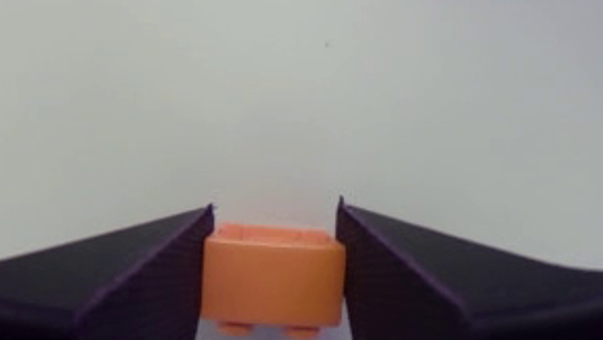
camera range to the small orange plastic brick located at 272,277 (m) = 0.101
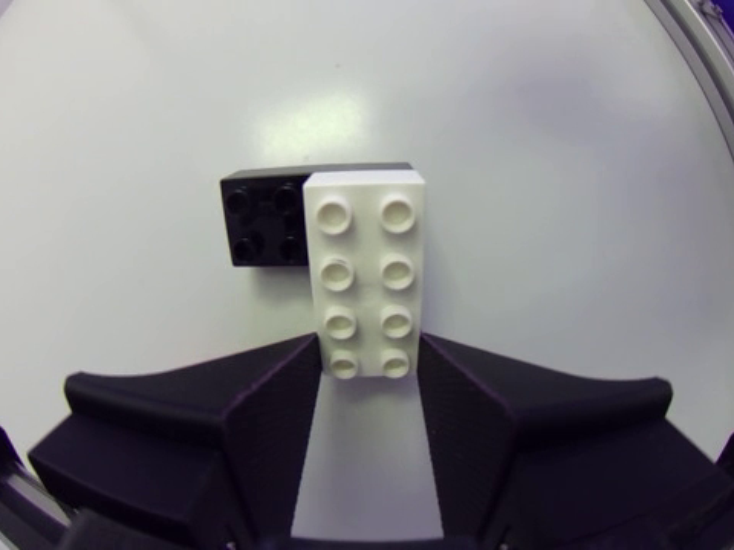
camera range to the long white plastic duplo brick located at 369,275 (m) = 0.094
